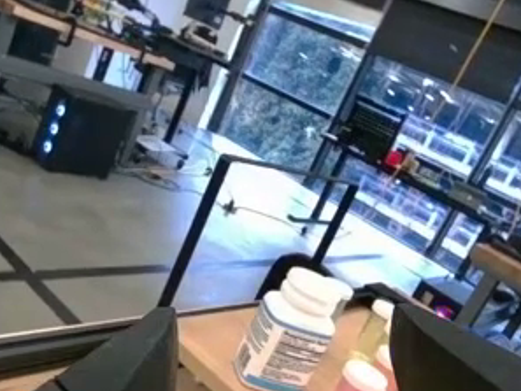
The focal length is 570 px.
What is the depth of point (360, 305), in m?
0.801
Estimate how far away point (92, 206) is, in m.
3.167
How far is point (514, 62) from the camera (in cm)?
411.3
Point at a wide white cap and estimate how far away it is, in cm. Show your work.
Pixel: (363, 376)
Edge pixels: (346, 365), (384, 390)
Apparent size = sqrt((384 - 346)^2 + (390 - 365)^2) = 45 px
Actual size ≈ 2.7 cm
Depth = focal length * actual size / apparent size = 570 * 2.7 / 45 = 34.2 cm
